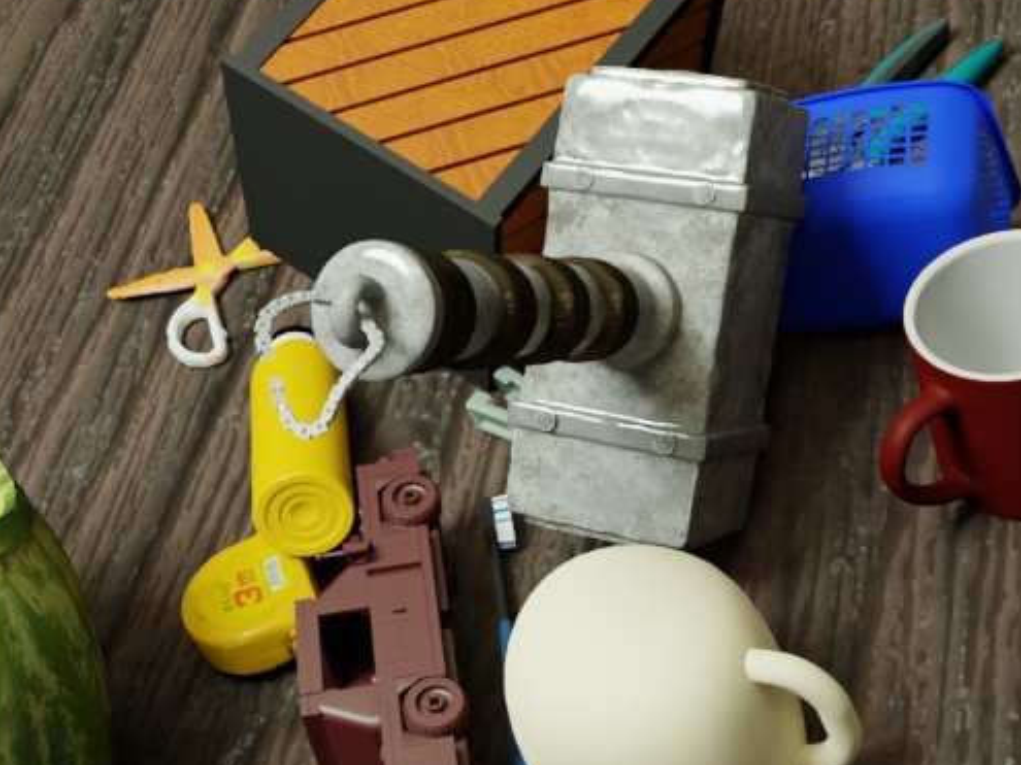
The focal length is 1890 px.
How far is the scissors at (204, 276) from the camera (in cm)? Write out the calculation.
Opposite edges: (271, 251), (173, 357)
Actual size parallel to the image plane ~ 7.5 cm
Size in pixels = sqrt((271 - 173)**2 + (357 - 251)**2) = 144 px
Depth = focal length * actual size / size in pixels = 1890 * 7.5 / 144 = 98.4 cm
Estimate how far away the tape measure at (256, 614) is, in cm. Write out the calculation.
Opposite edges: (252, 535), (252, 675)
Actual size parallel to the image plane ~ 6.0 cm
Size in pixels = 675 - 535 = 140 px
Depth = focal length * actual size / size in pixels = 1890 * 6.0 / 140 = 81.0 cm
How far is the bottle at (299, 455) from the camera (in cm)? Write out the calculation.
Opposite edges: (290, 330), (307, 558)
Actual size parallel to the image plane ~ 10.3 cm
Size in pixels = sqrt((307 - 290)**2 + (558 - 330)**2) = 229 px
Depth = focal length * actual size / size in pixels = 1890 * 10.3 / 229 = 85.0 cm
